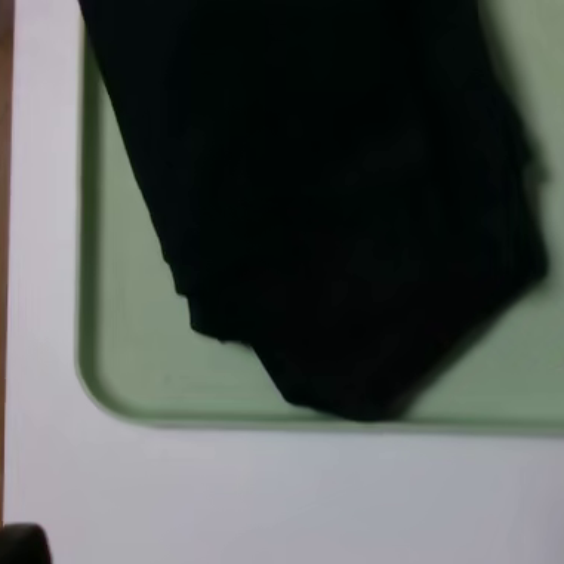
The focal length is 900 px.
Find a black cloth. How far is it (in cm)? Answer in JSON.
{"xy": [329, 148], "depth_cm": 38.6}
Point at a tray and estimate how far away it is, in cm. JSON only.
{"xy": [558, 369], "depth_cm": 41.7}
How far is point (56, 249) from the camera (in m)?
0.453
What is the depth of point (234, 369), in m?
0.435
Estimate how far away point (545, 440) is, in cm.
42.2
